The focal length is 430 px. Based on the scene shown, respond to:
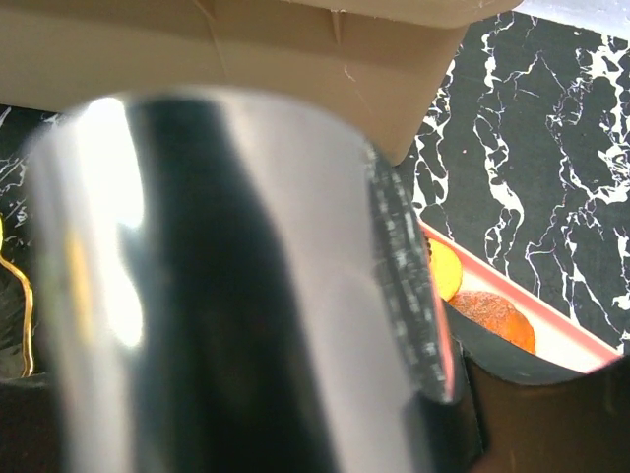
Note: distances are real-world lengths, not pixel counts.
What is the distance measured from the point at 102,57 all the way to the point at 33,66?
0.167 feet

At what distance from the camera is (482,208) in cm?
28.4

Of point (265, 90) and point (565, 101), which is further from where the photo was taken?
point (565, 101)

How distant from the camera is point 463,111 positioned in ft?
1.018

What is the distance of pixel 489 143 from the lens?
301mm

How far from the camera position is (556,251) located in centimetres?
27.3

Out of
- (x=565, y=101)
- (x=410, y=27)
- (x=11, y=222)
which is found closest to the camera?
(x=410, y=27)

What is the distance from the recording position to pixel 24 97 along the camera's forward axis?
0.934 feet

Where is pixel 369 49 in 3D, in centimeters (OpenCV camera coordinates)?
(2.4, -7.9, 18.0)

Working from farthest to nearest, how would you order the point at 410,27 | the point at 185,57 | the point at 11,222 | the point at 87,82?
the point at 11,222 → the point at 87,82 → the point at 185,57 → the point at 410,27

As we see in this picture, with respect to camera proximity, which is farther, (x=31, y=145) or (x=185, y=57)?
(x=31, y=145)

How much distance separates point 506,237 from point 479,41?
0.167 metres

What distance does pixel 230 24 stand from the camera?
18.4 cm

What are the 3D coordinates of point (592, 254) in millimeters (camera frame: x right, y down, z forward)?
(188, 12, 272)

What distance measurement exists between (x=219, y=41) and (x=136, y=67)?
60mm

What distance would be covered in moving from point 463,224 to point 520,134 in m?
0.088

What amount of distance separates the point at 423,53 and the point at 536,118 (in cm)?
17.9

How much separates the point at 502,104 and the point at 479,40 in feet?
0.203

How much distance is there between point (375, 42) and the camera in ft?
0.576

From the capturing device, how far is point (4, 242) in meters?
0.252

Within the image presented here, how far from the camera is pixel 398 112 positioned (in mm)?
221

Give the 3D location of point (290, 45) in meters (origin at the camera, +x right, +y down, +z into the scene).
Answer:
(-0.010, -0.083, 0.189)

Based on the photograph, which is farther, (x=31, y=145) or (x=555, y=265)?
(x=31, y=145)
